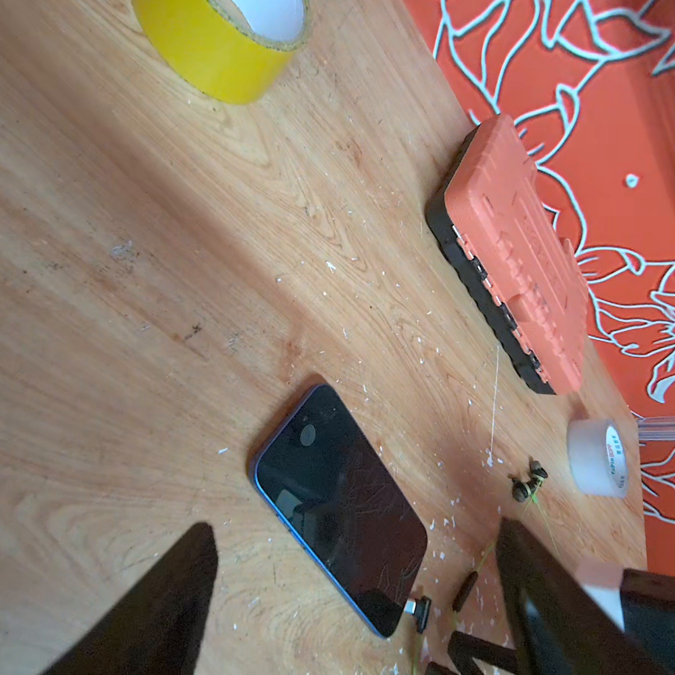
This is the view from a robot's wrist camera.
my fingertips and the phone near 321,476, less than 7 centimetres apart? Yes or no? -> no
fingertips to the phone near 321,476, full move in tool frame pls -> left 1.8 centimetres, then down 8.6 centimetres, then forward 9.9 centimetres
